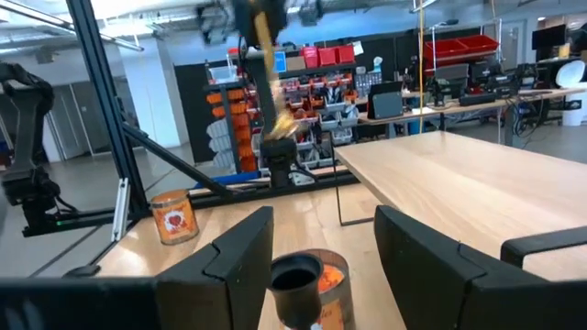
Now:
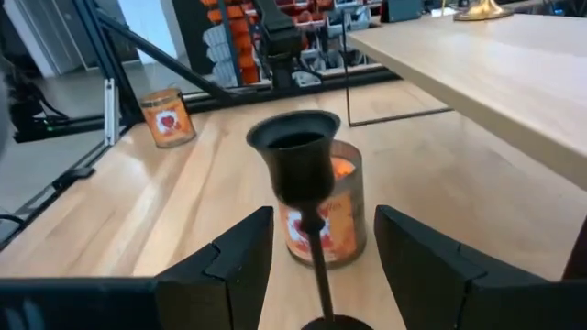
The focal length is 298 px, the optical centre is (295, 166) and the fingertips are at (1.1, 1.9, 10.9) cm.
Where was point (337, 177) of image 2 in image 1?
[328, 287]
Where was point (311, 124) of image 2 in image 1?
[304, 263]
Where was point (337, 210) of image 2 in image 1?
[329, 317]
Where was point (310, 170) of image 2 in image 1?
[305, 305]
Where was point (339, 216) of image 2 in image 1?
[331, 322]
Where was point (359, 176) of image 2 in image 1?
[347, 284]
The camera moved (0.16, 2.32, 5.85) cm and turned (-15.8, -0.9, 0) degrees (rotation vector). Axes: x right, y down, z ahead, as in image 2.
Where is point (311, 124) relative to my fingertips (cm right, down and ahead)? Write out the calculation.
Match in image 1: (304, 263)
Lens distortion: small
Corrected for the turn = (304, 263) rotated by (15.8, 0.9, 0) degrees = (308, 178)
Shift in y = 178 − 124 = 54 px
Pixels from centre = 178 − 166 = 12 px
Depth = (focal length × move down − pixels from centre × move ahead) / shift = (298 × 2.32 − 12 × 5.85) / 54 = (691.36 − 70.2) / 54 = 621.16 / 54 = 11.5 cm
Right of the camera = (x − centre x) × depth / focal length = (311 − 295) × 11.5 / 298 = 0.6 cm
Down from the camera = (y − centre y) × depth / focal length = (124 − 166) × 11.5 / 298 = -1.6 cm
From the fingertips = (right, down, depth) − fingertips = (0.6, -1.6, 11.5) − (1.1, 1.9, 10.9) = (-0.5, -3.5, 0.6) cm
Would the fingertips close on that exact spot? no
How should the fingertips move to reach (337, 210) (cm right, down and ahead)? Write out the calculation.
Match in image 1: (329, 317)
Lens distortion: small, but there's too little parallax to triangulate reliably
Depth ≈ 23.0 cm
Right of the camera = (x − centre x) × depth / focal length = (337 − 295) × 23.0 / 298 = 3.2 cm
Down from the camera = (y − centre y) × depth / focal length = (210 − 166) × 23.0 / 298 = 3.4 cm
From the fingertips = (right, down, depth) − fingertips = (3.2, 3.4, 23.0) − (1.1, 1.9, 10.9) = (2.1, 1.5, 12.1) cm
Would the fingertips close on that exact spot? no
